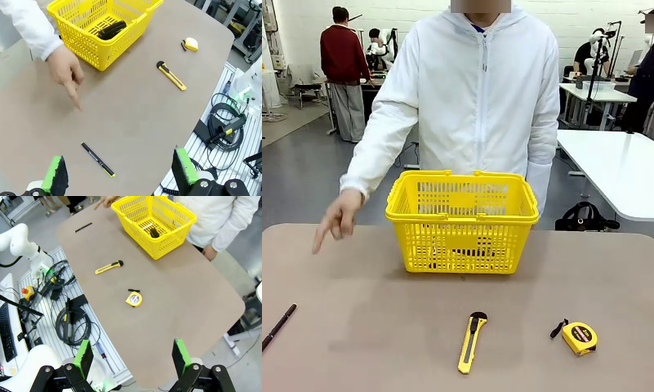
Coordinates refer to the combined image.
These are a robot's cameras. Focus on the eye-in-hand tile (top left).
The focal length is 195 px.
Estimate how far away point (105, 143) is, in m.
0.563
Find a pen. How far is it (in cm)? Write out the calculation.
Location: (97, 160)
Endpoints: (81, 143), (113, 176)
Span in pixels = √((113 - 81)² + (176 - 143)²) = 46 px
True span ≈ 13.1 cm
Distance = focal length · true span / span in pixels = 195 · 13.1 / 46 = 55.5 cm
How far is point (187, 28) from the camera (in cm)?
83.7
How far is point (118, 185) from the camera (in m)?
0.507
